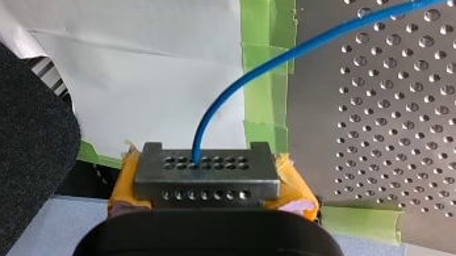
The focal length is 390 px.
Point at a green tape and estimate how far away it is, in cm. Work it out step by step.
Pixel: (362, 222)
Edge pixels: (323, 223), (397, 228)
Apparent span = sqrt((397 - 323)**2 + (228 - 223)**2) = 74 px
Real span ~ 7.6 cm
Distance = focal length * real span / apparent span = 390 * 7.6 / 74 = 40.1 cm
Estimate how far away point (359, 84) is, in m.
0.311
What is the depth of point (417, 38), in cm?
26.6
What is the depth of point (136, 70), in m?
0.418
